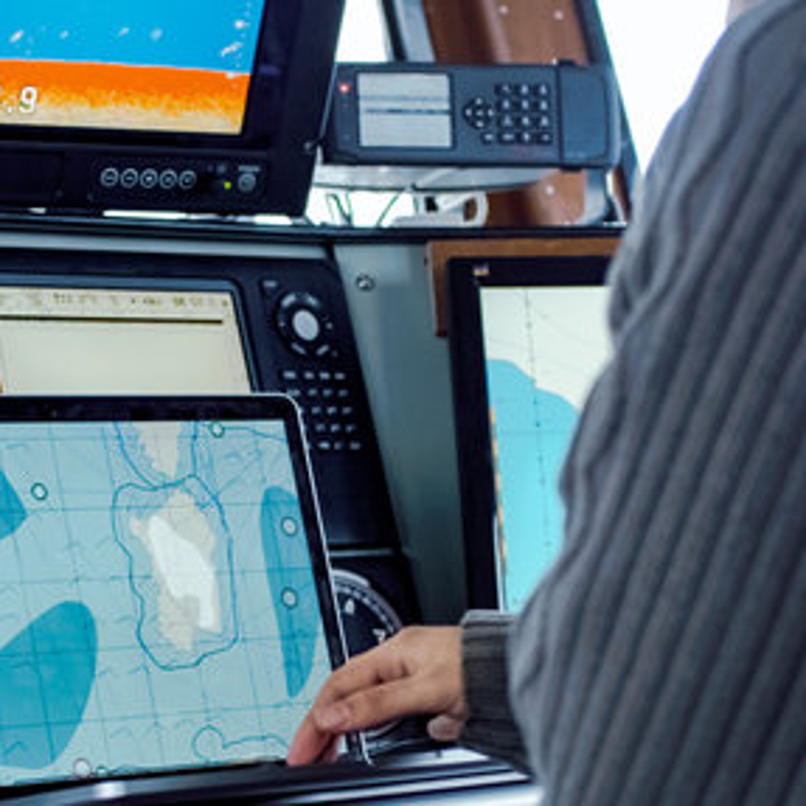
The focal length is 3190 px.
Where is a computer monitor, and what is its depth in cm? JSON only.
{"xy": [520, 408], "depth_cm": 245.9}
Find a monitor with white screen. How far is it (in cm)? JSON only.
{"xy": [113, 338], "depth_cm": 235.1}
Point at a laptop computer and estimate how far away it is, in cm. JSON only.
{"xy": [60, 605], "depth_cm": 206.4}
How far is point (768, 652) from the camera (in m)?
1.400
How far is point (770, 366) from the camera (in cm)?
137.9
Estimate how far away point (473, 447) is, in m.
2.431
